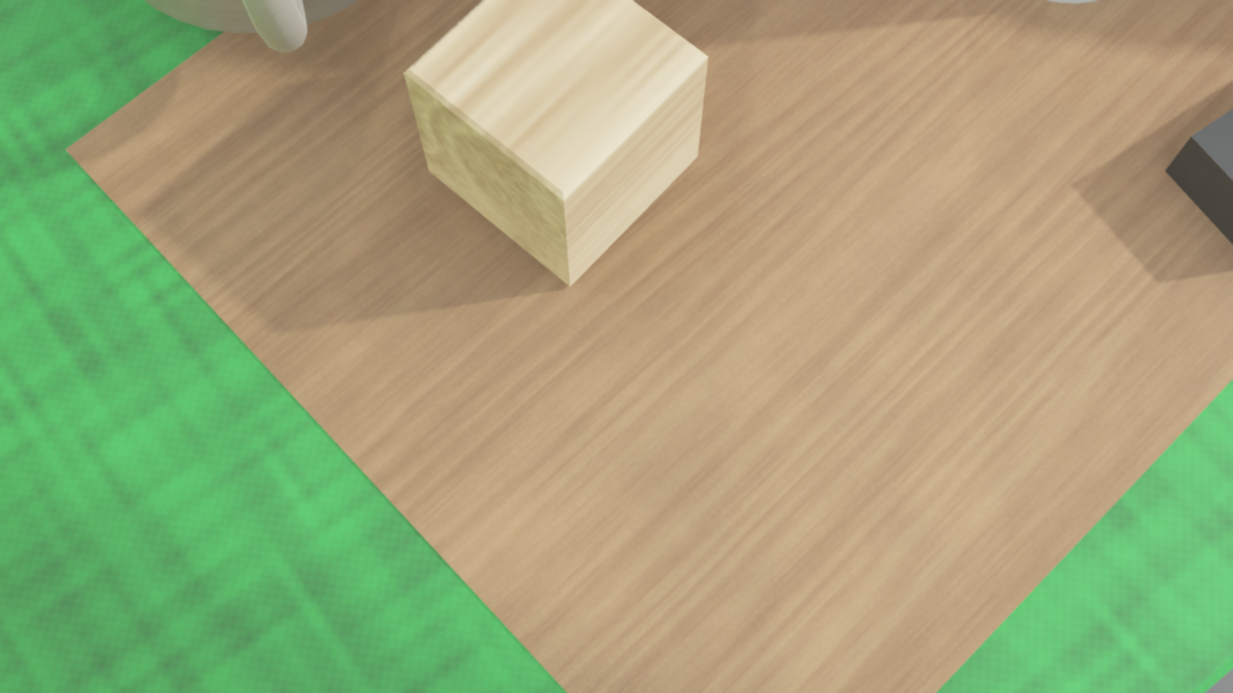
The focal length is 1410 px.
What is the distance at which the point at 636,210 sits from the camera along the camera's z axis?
33.0 cm

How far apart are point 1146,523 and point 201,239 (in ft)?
0.737

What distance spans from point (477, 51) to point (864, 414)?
11.7 cm

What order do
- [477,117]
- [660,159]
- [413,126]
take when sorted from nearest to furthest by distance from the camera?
[477,117], [660,159], [413,126]

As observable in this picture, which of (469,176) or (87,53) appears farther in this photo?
(87,53)

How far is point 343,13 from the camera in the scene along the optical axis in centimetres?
35.6

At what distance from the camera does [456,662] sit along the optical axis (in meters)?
0.298

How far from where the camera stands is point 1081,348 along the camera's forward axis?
324 millimetres

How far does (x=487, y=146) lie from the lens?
296 mm

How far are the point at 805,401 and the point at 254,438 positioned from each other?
4.88 inches

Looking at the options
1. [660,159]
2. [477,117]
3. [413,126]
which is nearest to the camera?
[477,117]

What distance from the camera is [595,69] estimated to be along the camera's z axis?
0.976ft

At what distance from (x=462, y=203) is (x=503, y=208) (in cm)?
2.1

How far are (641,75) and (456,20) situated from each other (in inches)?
3.09

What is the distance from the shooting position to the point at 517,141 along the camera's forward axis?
291mm

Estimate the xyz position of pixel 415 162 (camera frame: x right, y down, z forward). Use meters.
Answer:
(-0.048, -0.045, 0.341)

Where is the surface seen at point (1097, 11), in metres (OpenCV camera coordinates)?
(0.121, -0.085, 0.357)

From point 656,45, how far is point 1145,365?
0.437ft

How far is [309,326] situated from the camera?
0.326 metres

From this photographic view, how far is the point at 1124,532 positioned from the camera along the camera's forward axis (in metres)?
0.309

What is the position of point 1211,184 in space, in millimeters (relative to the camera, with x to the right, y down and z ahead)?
(138, -38, 328)

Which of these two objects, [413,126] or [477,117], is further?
[413,126]

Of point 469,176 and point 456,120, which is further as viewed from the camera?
point 469,176
